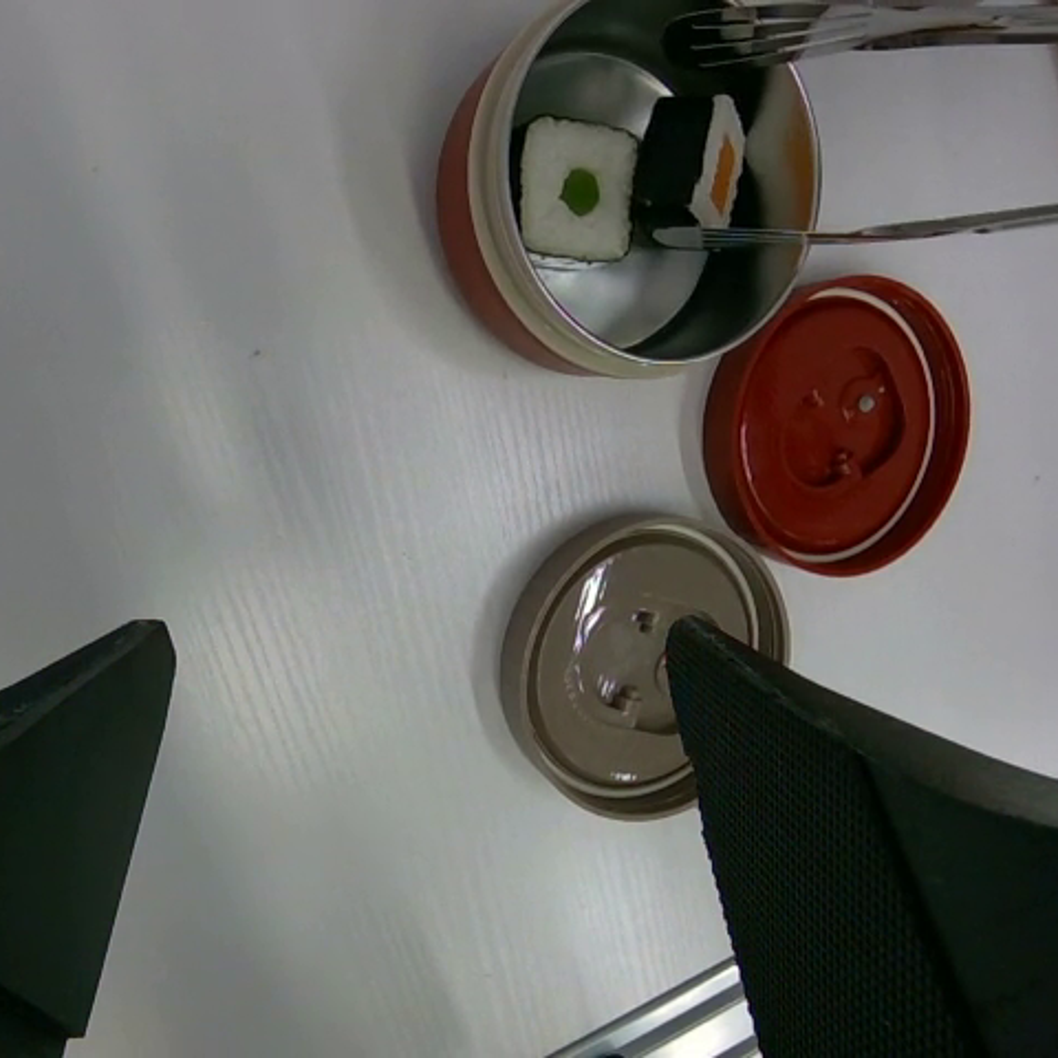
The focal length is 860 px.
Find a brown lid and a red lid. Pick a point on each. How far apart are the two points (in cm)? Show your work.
Brown lid: at (583, 651), depth ≈ 31.9 cm
Red lid: at (838, 413), depth ≈ 34.3 cm
Gap across the image ≈ 14.2 cm
Depth gap = 34.3 - 31.9 = 2.4 cm
Straight-line distance = √(gap across the image² + depth gap²) = √(14.2² + 2.4²) = 14.4 cm
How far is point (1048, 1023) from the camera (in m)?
0.06
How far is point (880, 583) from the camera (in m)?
0.37
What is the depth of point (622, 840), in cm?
34.4
